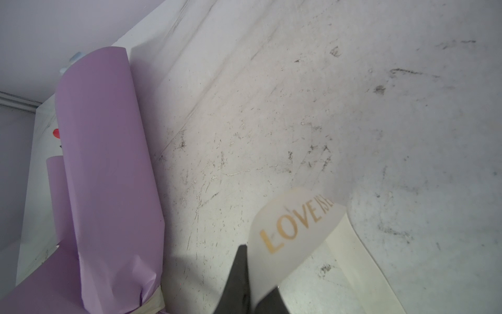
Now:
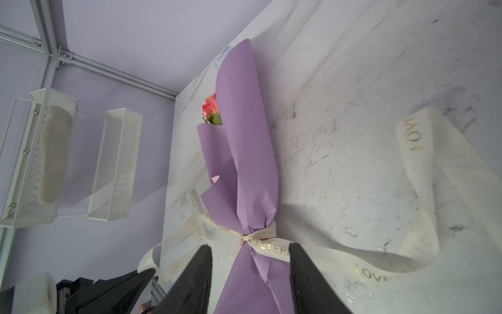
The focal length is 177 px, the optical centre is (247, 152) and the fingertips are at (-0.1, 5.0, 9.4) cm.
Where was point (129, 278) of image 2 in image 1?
out of view
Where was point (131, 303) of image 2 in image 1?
out of view
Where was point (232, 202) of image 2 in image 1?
[74, 293]
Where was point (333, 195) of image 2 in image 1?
[224, 241]
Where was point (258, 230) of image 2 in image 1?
[130, 313]
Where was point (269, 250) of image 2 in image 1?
out of view
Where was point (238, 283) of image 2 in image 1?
out of view
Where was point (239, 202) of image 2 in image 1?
[86, 291]
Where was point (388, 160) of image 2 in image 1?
[270, 198]
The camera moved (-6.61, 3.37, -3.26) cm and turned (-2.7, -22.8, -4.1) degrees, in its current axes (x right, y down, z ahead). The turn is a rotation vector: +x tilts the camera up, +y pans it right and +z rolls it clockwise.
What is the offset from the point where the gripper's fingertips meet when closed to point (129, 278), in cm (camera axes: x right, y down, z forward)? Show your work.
Same point in image 1: out of view, so can't triangulate
Depth by eye: about 23.2 cm
Right of the camera: about -15.5 cm
Down from the camera: about 15.6 cm
Offset = (right, down, depth) - fingertips = (-15.5, 15.6, 23.2) - (-0.1, 5.0, 9.4) = (-15.4, 10.6, 13.8) cm
If I closed now, would that point be between the fingertips? no
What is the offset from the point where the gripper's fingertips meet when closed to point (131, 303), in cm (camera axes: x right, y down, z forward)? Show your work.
Same point in image 1: out of view, so can't triangulate
Depth by eye: about 23.5 cm
Right of the camera: about -15.5 cm
Down from the camera: about 18.9 cm
Offset = (right, down, depth) - fingertips = (-15.5, 18.9, 23.5) - (-0.1, 5.0, 9.4) = (-15.4, 13.9, 14.1) cm
If I closed now, would that point be between the fingertips? no
